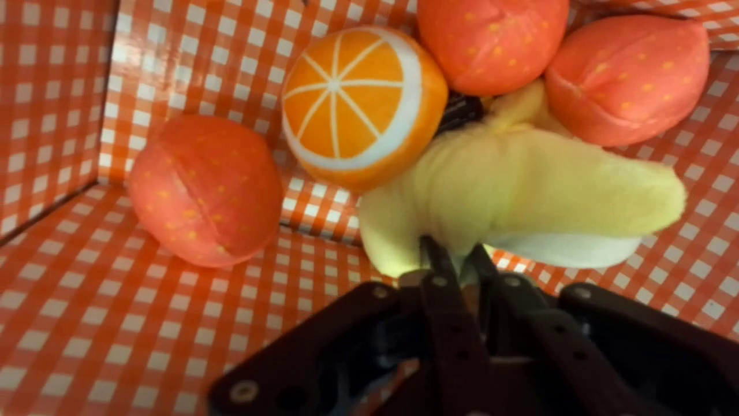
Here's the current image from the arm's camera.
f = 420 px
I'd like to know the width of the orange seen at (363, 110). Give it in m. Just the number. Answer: 0.056
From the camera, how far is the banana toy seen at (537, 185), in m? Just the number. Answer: 0.145
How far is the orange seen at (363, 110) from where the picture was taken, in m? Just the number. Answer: 0.133
